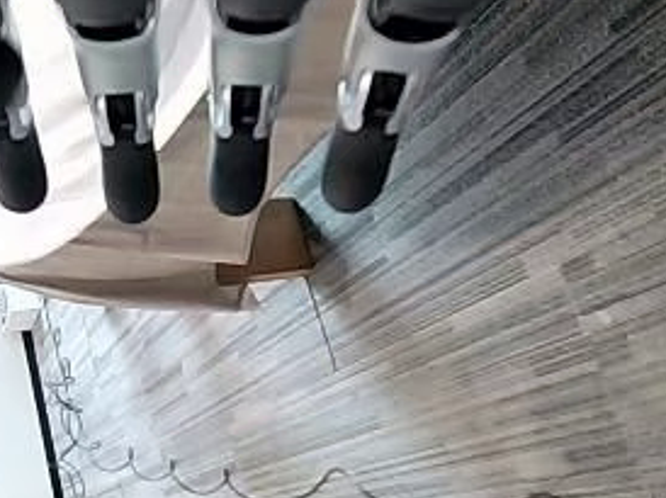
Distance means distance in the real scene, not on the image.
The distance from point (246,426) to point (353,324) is 35.5 cm.
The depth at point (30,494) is 233.8 cm.
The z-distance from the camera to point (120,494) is 185.8 cm.
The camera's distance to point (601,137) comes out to 77.0 cm.
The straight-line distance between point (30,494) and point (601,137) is 217.4 cm.
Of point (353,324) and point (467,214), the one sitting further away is point (353,324).
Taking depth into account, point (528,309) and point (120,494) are 136.5 cm apart.
